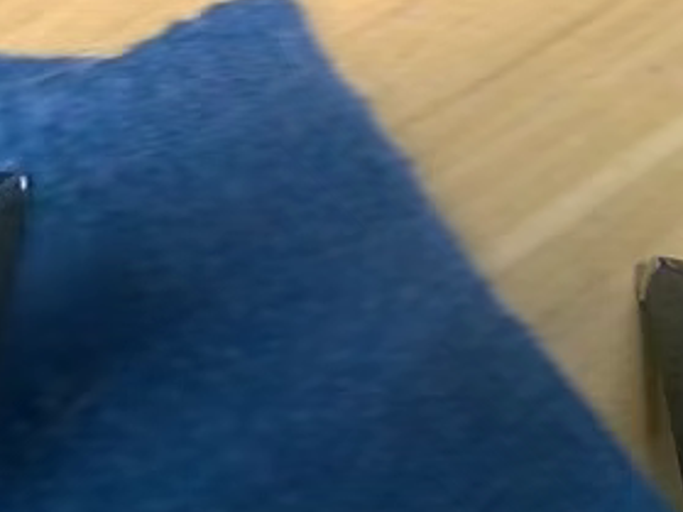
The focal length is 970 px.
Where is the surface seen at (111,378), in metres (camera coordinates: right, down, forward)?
(-0.024, 0.013, 0.100)

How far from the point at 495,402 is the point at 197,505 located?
33 millimetres

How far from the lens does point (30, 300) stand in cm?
10.3

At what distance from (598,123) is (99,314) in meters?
0.07

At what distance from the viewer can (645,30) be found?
0.432ft

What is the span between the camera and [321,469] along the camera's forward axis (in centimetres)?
9.8

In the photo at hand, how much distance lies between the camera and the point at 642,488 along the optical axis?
101mm

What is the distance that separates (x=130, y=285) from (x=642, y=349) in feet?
0.19

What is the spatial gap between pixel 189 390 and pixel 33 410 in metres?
0.02

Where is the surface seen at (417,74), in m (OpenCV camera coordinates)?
(0.010, -0.024, 0.126)

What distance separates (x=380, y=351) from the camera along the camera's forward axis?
104mm

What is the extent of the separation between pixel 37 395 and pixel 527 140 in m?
0.07

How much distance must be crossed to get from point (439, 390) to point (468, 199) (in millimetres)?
26

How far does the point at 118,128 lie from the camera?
0.373 ft

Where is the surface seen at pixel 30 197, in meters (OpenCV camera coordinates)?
(-0.035, -0.007, 0.107)

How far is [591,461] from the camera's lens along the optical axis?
0.10m

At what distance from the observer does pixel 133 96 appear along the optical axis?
117 millimetres

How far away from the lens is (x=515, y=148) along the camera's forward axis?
0.12m
